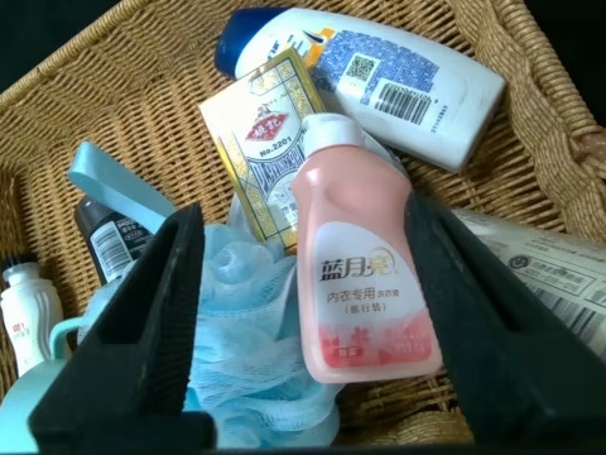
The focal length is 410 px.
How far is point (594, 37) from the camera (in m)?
0.210
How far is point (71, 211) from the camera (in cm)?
35.0
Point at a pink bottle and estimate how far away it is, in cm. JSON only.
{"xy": [368, 327], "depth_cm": 15.1}
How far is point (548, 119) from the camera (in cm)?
17.3
